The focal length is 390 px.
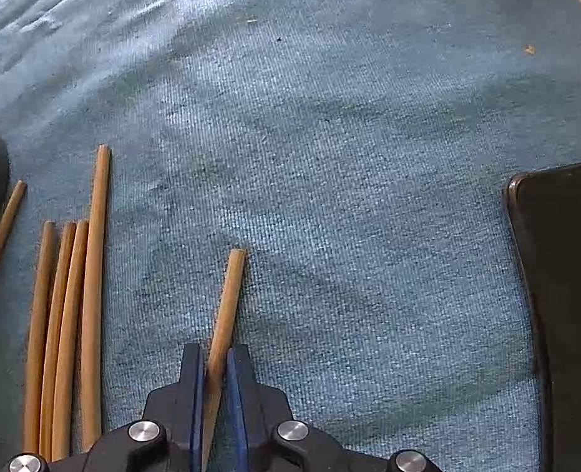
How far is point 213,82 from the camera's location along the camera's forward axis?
0.489 feet

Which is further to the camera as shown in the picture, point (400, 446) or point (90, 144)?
point (90, 144)

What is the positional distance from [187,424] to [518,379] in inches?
4.43

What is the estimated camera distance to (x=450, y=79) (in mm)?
139

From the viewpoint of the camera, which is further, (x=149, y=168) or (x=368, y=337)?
(x=149, y=168)

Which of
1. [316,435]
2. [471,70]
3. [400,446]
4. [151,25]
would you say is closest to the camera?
[316,435]

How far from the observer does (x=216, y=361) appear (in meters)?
0.121

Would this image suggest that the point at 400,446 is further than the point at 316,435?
Yes

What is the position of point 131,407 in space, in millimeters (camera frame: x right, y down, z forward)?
(-57, 64, 123)

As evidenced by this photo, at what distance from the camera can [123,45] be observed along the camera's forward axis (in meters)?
0.161

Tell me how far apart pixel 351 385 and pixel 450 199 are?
7.2 centimetres

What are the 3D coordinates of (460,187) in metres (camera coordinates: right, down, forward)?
(0.063, -0.018, 0.130)

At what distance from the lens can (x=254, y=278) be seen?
130 millimetres

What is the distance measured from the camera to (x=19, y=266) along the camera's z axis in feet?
0.462

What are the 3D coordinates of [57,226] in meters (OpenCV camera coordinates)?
(-0.099, -0.005, 0.143)

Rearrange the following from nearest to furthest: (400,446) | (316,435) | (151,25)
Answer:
(316,435) → (400,446) → (151,25)

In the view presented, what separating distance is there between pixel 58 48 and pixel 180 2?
0.075m

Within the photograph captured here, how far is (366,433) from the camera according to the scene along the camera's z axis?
0.376 feet

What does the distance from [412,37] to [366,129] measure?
0.053m

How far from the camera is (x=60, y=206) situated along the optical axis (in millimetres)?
145

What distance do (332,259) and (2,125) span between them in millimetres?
187

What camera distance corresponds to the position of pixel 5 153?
6.05 inches

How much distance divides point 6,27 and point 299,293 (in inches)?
10.28
